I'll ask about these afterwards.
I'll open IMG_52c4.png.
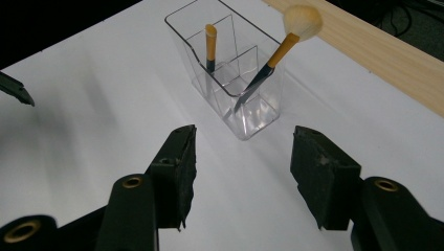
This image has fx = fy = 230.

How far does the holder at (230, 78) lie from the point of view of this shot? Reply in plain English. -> Depth: 24.2 cm.
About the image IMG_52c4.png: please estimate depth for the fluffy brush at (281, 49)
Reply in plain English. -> Its depth is about 17.3 cm.
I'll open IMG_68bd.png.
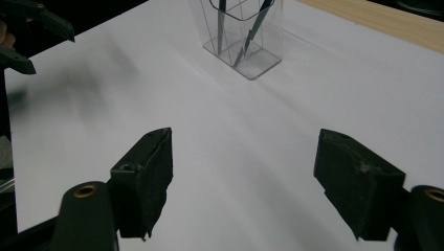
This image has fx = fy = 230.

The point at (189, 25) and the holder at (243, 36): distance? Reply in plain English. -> Around 21.5 cm, point to point.
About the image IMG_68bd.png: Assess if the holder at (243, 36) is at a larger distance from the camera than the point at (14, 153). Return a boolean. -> false
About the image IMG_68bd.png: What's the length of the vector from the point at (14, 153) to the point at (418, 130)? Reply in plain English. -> I get 49.3 cm.
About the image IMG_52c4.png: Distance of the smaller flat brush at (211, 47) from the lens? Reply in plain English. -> I'd say 17.9 cm.
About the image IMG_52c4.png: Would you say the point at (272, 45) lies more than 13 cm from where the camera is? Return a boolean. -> true
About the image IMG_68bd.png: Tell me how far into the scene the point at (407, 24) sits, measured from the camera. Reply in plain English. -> 35.2 cm, roughly.
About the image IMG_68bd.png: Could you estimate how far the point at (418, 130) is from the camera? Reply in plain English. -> 22.0 cm.
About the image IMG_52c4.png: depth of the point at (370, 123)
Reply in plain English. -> That's 25.5 cm.
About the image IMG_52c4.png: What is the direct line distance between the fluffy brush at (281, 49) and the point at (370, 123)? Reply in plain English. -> About 15.7 cm.
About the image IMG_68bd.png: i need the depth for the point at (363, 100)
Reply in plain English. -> 25.3 cm or so.
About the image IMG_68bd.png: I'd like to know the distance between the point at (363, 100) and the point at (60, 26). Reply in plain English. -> approx 37.9 cm
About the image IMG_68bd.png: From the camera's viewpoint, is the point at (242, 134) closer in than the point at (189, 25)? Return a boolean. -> true
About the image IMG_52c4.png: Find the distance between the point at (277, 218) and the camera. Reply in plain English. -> It's roughly 22.1 cm from the lens.
